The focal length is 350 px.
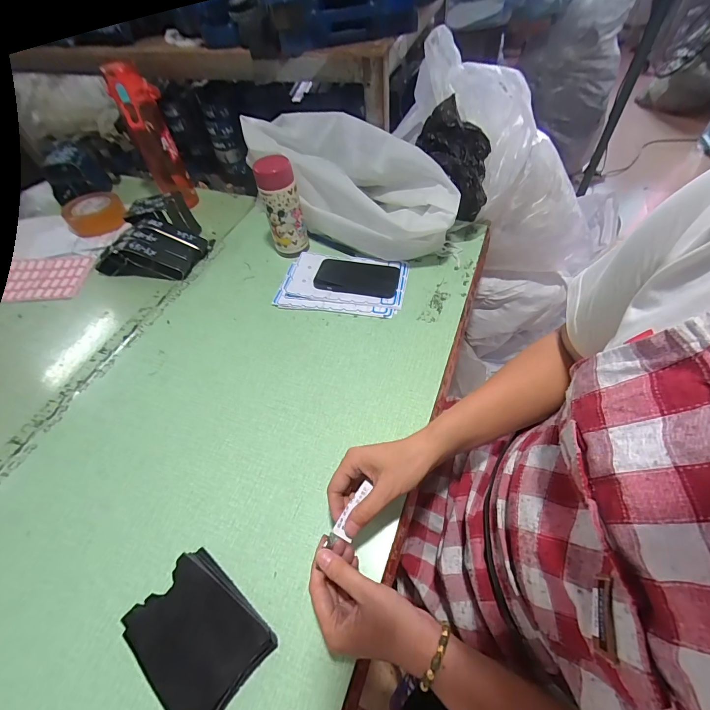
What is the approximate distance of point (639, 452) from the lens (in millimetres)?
196

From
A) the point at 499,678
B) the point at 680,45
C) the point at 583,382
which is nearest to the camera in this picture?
the point at 583,382

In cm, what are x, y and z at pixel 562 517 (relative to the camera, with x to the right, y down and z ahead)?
(16.6, 13.1, 28.3)

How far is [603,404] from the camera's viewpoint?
0.220 metres

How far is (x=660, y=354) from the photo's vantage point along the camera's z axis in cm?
19.6

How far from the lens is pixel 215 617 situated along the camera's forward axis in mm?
343

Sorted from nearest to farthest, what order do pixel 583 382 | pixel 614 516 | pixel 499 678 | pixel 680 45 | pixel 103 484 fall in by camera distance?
1. pixel 614 516
2. pixel 583 382
3. pixel 499 678
4. pixel 103 484
5. pixel 680 45

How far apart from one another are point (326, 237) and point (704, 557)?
0.674 metres

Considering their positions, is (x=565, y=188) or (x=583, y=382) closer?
(x=583, y=382)

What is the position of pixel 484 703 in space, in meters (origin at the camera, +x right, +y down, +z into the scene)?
(0.097, 0.260, 0.263)

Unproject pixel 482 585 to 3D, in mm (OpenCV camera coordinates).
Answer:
(131, 237, 363)

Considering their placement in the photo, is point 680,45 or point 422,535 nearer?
point 422,535

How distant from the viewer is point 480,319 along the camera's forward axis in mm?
899

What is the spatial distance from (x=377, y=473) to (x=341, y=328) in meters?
0.281

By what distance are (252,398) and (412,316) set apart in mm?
280

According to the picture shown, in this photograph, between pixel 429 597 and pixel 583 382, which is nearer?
pixel 583 382

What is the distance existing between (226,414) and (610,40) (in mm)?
2215

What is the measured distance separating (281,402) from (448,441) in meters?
0.249

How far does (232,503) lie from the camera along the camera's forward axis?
16.97 inches

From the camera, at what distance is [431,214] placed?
584 mm

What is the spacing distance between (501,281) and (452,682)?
74.8cm

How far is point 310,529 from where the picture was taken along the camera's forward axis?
40.7 cm

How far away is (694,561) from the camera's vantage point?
16.8 cm
